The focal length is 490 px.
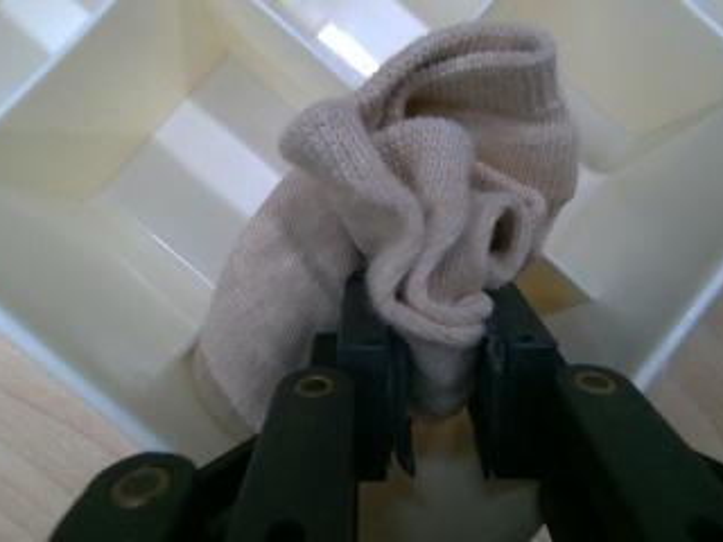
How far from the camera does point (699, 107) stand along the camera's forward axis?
0.399ft

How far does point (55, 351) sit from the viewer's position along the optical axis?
70mm

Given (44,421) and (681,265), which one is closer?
(681,265)

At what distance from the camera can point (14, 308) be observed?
0.071 m

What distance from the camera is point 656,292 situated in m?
0.086

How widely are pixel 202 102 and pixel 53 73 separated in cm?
4.8

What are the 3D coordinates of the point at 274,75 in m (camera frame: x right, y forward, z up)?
(-0.023, 0.134, 0.053)

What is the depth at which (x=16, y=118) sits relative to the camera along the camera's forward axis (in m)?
0.102

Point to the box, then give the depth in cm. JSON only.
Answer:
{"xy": [48, 281], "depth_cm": 8.7}

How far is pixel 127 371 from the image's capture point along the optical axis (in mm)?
81

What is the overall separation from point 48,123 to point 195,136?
4.1 cm

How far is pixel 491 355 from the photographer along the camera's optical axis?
0.072 metres

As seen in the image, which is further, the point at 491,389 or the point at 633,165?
the point at 633,165

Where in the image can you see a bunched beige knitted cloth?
(434, 204)

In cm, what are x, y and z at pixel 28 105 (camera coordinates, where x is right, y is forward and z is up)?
(-6.8, 10.2, 3.4)

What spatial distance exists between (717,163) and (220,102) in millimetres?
127

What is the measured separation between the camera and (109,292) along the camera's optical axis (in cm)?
10.5

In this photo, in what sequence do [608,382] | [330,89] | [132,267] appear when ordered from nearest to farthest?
[608,382], [330,89], [132,267]
